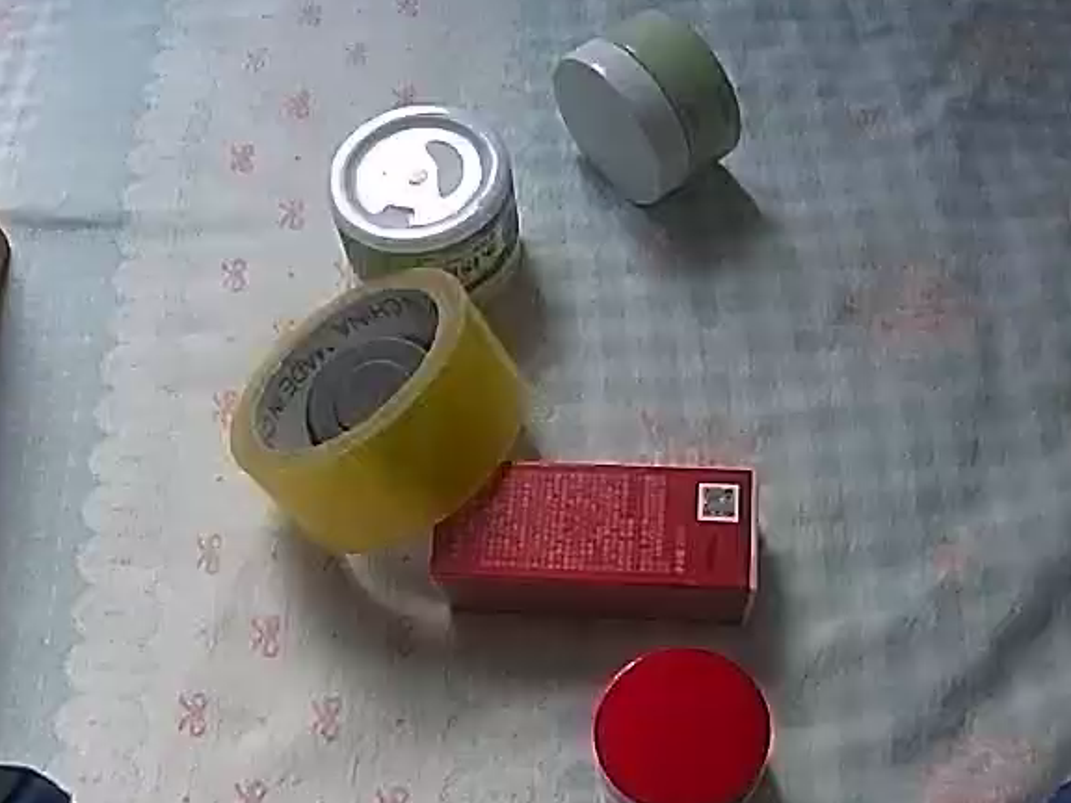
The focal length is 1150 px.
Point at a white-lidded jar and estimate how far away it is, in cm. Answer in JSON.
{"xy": [644, 97], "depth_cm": 40.3}
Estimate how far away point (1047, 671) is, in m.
0.35
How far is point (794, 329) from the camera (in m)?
0.42
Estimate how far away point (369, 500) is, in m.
0.35
